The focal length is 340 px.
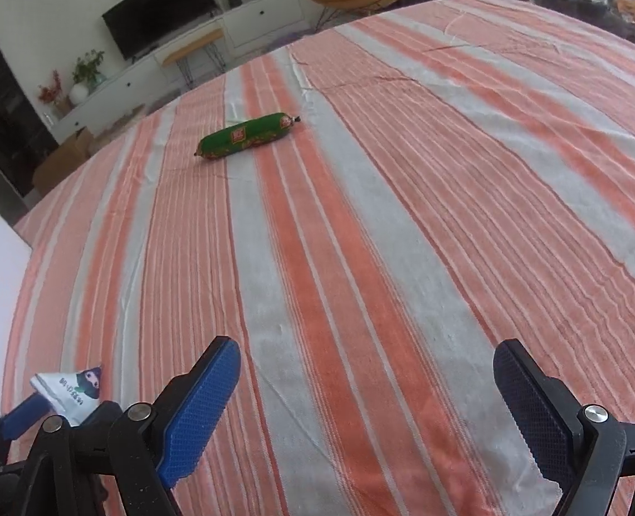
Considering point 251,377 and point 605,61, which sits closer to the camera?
point 251,377

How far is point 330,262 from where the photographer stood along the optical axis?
0.192 meters

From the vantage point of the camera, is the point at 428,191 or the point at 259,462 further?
the point at 428,191

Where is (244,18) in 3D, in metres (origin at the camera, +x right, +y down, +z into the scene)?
(-0.633, -1.827, 2.145)

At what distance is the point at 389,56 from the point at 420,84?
3.69 inches

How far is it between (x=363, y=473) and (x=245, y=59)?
2.708m

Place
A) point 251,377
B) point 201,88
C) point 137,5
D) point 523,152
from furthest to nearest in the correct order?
point 137,5 > point 201,88 > point 523,152 > point 251,377

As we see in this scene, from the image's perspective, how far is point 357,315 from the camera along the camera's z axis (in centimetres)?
16.7

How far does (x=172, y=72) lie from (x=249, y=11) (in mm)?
766

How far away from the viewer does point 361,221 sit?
202 millimetres

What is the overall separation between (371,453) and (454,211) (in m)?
0.136

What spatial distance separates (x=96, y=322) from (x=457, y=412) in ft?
0.875

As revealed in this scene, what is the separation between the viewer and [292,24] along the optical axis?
2267mm

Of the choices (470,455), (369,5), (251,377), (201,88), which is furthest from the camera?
(369,5)

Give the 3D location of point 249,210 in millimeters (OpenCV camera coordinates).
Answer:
(-50, -34, 246)

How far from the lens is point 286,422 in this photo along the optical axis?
0.479 ft

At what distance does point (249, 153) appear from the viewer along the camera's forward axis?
0.295 m

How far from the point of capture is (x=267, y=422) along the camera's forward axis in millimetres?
149

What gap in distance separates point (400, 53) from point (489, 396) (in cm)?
37.1

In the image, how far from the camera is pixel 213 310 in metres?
0.201

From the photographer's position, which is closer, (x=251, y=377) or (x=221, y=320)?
(x=251, y=377)

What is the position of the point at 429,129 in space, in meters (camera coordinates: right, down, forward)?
(0.082, -0.096, 0.235)

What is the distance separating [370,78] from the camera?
31.5cm
